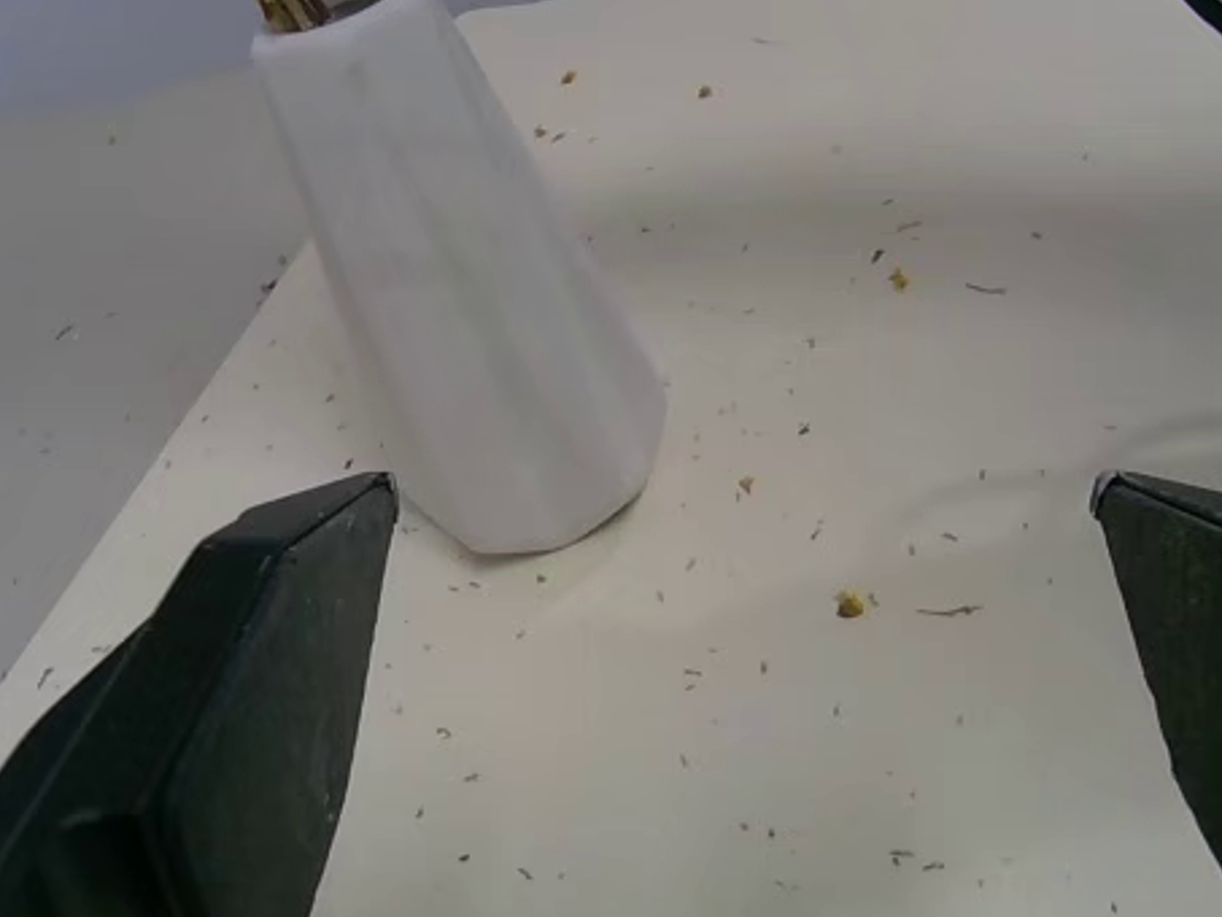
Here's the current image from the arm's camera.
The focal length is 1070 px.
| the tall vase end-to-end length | 14 cm |
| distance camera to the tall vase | 25 cm |
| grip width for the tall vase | 6 cm |
